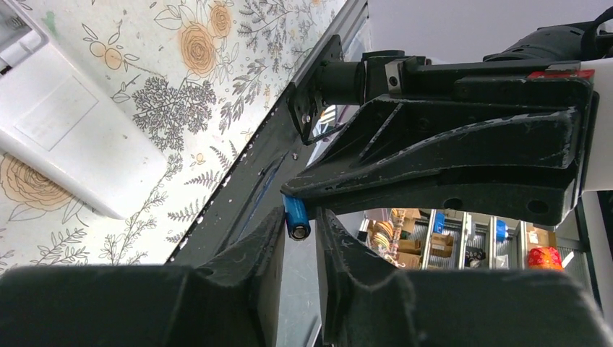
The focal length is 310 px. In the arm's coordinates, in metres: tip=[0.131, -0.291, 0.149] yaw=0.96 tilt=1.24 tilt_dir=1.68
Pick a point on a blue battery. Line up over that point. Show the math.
Blue battery: pixel (296, 220)
Going straight down, the gripper lands at: (133, 189)
Error right in the image ≈ -0.008 m, after correcting for the viewing angle (in raw pixels, the point is right of the landing spot)
Error up in the image ≈ 0.001 m
Image right, in the arm's axes = (cos(yaw), sin(yaw)) = (cos(0.96), sin(0.96)) = (0.574, 0.819)
Image up, in the arm's axes = (-sin(yaw), cos(yaw)) = (-0.819, 0.574)
Move = error right × image right + error up × image up = -0.008 × (0.574, 0.819) + 0.001 × (-0.819, 0.574) = (-0.005, -0.006) m
Target = tip + move = (0.131, -0.291) + (-0.005, -0.006) = (0.126, -0.297) m
Distance to move = √((-0.005)² + (-0.006)²) = 0.008 m
Lined up before moving (within 0.02 m)? 0.008 < 0.02, so yes
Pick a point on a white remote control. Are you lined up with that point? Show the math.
White remote control: pixel (69, 134)
Going straight down, the gripper lands at: (133, 189)
Error right in the image ≈ -0.033 m
Error up in the image ≈ 0.037 m
Image right, in the arm's axes = (cos(yaw), sin(yaw)) = (cos(0.96), sin(0.96)) = (0.574, 0.819)
Image up, in the arm's axes = (-sin(yaw), cos(yaw)) = (-0.819, 0.574)
Move = error right × image right + error up × image up = -0.033 × (0.574, 0.819) + 0.037 × (-0.819, 0.574) = (-0.049, -0.006) m
Target = tip + move = (0.131, -0.291) + (-0.049, -0.006) = (0.082, -0.297) m
Distance to move = √((-0.049)² + (-0.006)²) = 0.049 m
Lined up (within 0.02 m)? 0.049 ≥ 0.02, so no
